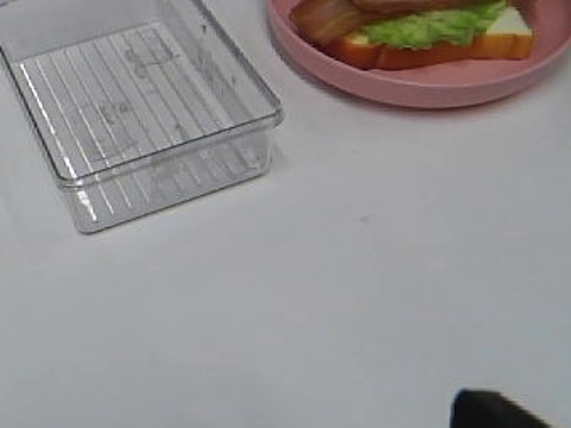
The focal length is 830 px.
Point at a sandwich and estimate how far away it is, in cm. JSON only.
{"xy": [402, 4], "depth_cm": 54.3}
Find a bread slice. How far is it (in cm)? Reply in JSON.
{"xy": [507, 38], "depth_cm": 53.4}
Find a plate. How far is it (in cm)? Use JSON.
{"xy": [467, 83], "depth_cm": 50.1}
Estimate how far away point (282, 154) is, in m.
0.508
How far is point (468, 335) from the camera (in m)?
0.418
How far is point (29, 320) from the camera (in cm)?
43.7
